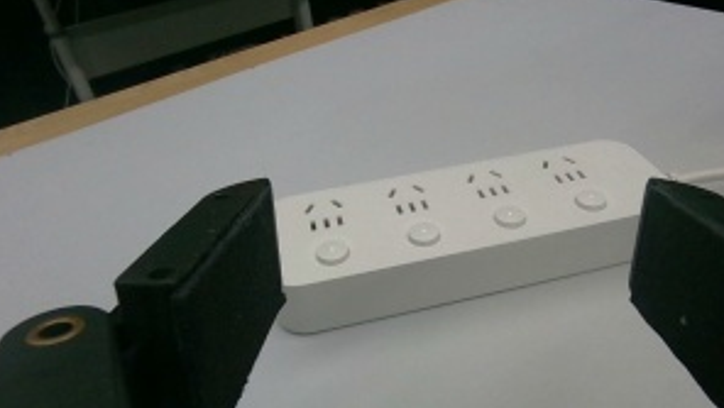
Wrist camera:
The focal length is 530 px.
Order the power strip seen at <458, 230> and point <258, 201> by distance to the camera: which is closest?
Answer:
point <258, 201>
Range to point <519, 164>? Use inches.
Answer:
about 11.1 in
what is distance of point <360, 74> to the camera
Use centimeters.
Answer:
about 47.9 cm
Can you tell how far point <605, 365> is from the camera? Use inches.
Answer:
about 8.3 in
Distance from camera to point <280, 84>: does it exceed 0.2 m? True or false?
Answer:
true
